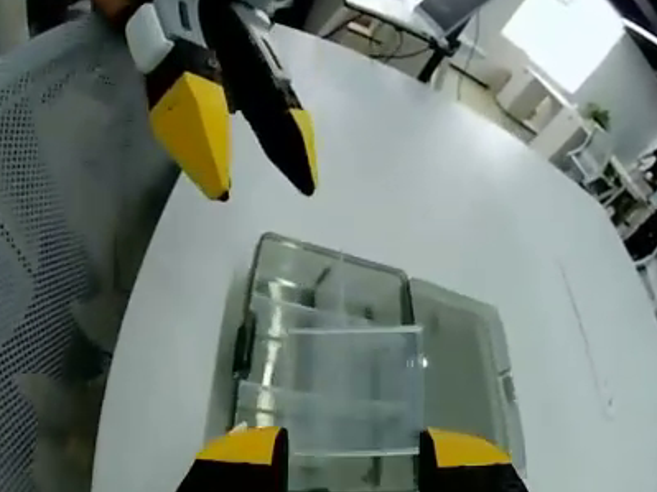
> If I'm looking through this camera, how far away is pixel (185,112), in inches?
3.8in.
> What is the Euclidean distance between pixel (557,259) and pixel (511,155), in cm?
31.4cm.
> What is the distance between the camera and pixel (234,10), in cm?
15.6cm.
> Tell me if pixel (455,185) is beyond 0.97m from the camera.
No.
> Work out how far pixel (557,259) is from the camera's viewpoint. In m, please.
0.507m.
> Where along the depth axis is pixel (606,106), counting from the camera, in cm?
376.8cm.
